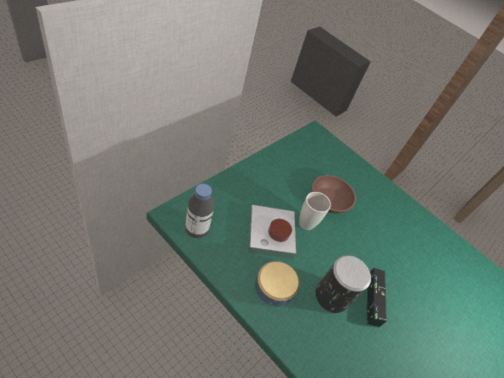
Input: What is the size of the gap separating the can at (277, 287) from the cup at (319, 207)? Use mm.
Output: 118
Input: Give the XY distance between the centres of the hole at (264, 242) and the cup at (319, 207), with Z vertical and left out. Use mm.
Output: 133
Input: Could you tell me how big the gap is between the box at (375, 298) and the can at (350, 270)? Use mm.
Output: 40
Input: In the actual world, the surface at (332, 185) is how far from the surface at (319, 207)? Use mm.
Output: 128
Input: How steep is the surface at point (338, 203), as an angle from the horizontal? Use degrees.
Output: 0
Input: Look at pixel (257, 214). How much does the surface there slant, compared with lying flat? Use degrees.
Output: 0
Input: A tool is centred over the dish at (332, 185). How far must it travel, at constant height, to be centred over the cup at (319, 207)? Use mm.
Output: 107
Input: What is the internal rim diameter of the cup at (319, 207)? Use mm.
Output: 53
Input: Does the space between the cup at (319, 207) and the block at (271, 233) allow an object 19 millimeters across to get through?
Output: No
